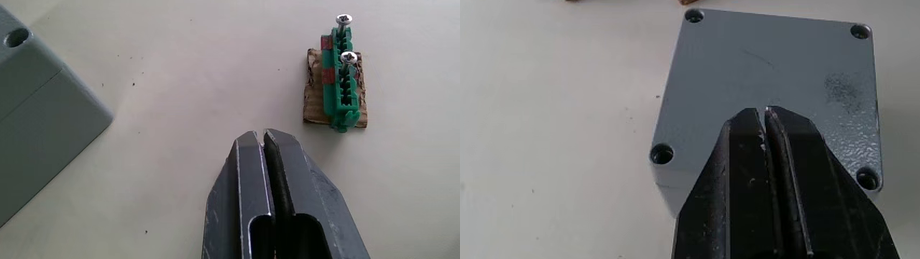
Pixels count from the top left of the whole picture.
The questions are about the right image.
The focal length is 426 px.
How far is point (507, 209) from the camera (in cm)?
18.8
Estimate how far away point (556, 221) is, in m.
0.18
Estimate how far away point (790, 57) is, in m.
0.16
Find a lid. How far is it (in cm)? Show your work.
Location: (768, 83)
Endpoints: (658, 114), (876, 97)
Apparent size = sqrt((876 - 658)^2 + (114 - 97)^2) = 219 px
Physical size: about 7.8 cm
Depth = focal length * physical size / apparent size = 426 * 7.8 / 219 = 15.2 cm
